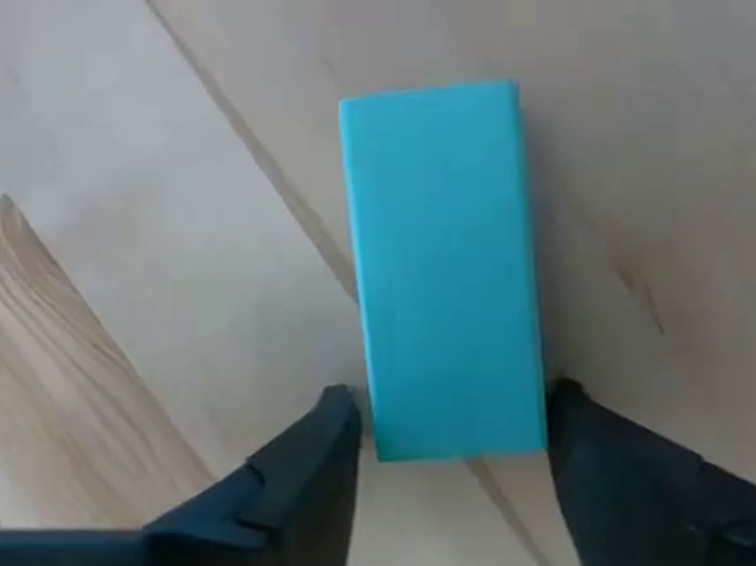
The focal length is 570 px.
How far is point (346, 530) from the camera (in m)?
0.089
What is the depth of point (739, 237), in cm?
8.8
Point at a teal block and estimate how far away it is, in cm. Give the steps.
Position in the image: (432, 139)
Edges: (427, 89), (464, 455)
Size in the image = √((464 − 427)² + (455 − 89)²) = 368 px
True size ≈ 5.2 cm
Distance = focal length × true size / size in the image = 570 × 5.2 / 368 = 8.1 cm
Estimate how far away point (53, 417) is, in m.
0.093
